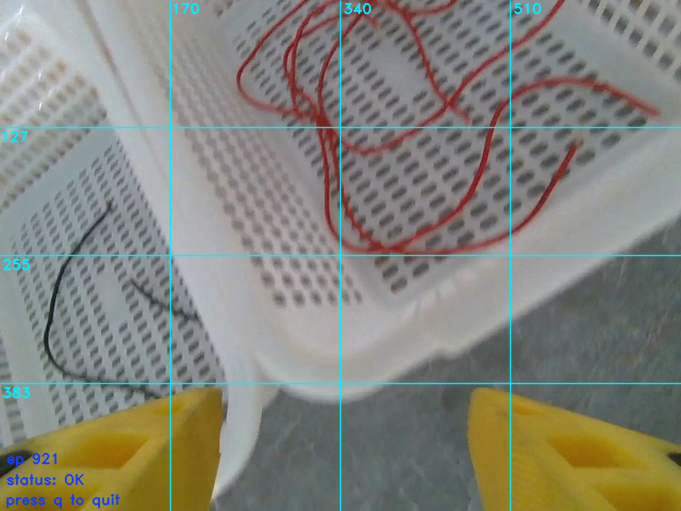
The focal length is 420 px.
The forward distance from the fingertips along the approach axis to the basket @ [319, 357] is five centimetres.
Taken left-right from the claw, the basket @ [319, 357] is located one centimetre to the left.
